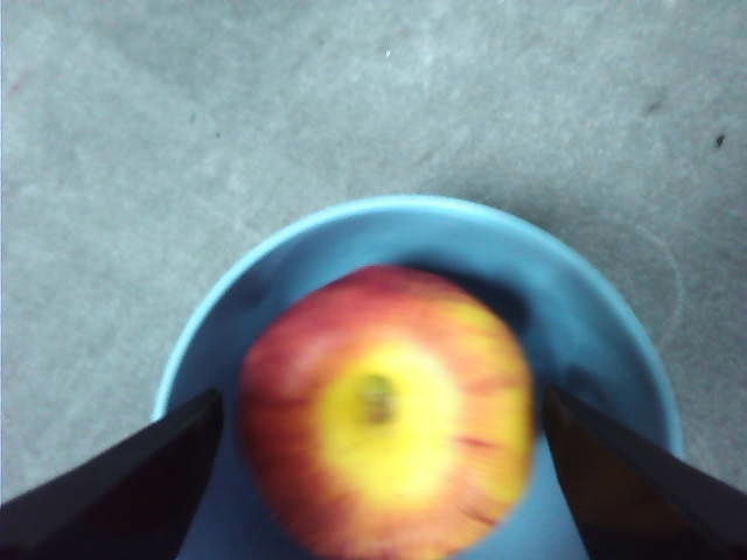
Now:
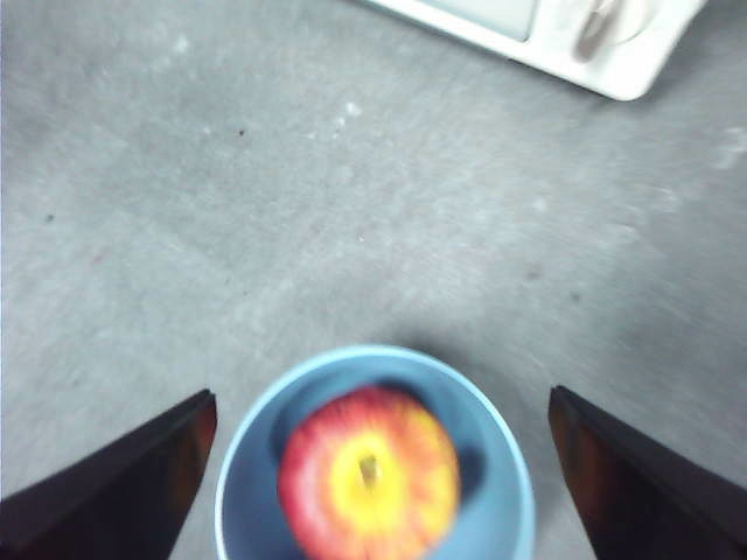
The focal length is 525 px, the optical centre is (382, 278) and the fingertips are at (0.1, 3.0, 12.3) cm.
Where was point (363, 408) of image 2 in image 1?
[374, 299]
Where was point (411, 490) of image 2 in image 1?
[452, 435]
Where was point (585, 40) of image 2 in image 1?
out of view
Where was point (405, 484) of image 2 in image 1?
[441, 426]
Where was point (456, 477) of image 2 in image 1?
[532, 406]
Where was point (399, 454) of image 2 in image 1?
[432, 375]
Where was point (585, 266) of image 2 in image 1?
[736, 92]
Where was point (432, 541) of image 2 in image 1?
[495, 515]
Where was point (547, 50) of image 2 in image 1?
out of view
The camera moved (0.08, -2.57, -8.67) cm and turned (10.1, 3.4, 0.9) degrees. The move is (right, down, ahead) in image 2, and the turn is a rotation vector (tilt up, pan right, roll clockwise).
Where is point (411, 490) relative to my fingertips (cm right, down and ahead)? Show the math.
Same point in image 1: (452, 435)
Lens distortion: small
Corrected for the turn = (452, 435) rotated by (-10.1, -3.4, -0.9) degrees = (428, 540)
Shift in y = 540 - 490 = 50 px
Pixels from centre = 540 - 278 = 262 px
Depth = (focal length * move down - pixels from centre * move ahead) / shift = (525 * (-2.57) - 262 * (-8.67)) / 50 = (-1349.25 - (-2271.54)) / 50 = 922.29 / 50 = 18.4 cm
Right of the camera = (x - centre x) * depth / focal length = (411 - 382) * 18.4 / 525 = 1.0 cm
Down from the camera = (y - centre y) * depth / focal length = (490 - 278) * 18.4 / 525 = 7.4 cm
Offset = (right, down, depth) - fingertips = (1.0, 7.4, 18.4) - (0.1, 3.0, 12.3) = (0.9, 4.4, 6.1) cm
If I closed now, would that point be between the fingertips? no
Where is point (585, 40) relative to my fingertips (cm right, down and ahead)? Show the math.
Same point in image 1: out of view, so can't triangulate
Depth ≈ 23.3 cm
Right of the camera = (x - centre x) * depth / focal length = (585 - 382) * 23.3 / 525 = 9.0 cm
Down from the camera = (y - centre y) * depth / focal length = (40 - 278) * 23.3 / 525 = -10.6 cm
Offset = (right, down, depth) - fingertips = (9.0, -10.6, 23.3) - (0.1, 3.0, 12.3) = (8.9, -13.6, 11.0) cm
If I closed now, would that point be between the fingertips? no
